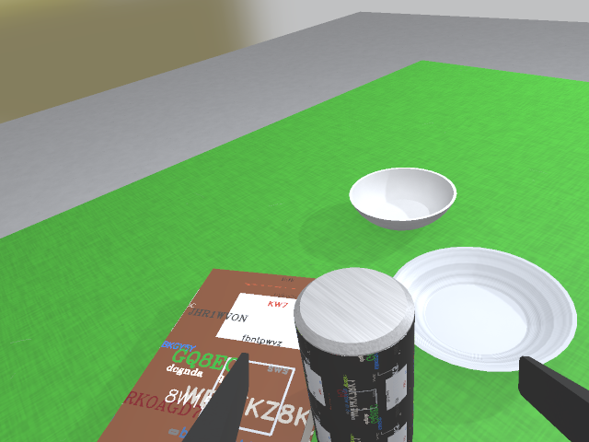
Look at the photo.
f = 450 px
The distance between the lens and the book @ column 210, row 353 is 14.1 inches.
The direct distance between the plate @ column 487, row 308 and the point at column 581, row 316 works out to 2.8 inches.
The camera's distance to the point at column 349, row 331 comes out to 9.1 inches.
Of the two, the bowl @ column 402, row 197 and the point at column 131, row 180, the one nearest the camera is the bowl @ column 402, row 197.
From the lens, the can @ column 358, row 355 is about 8.8 inches away.
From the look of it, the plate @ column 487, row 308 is 15.2 inches from the camera.
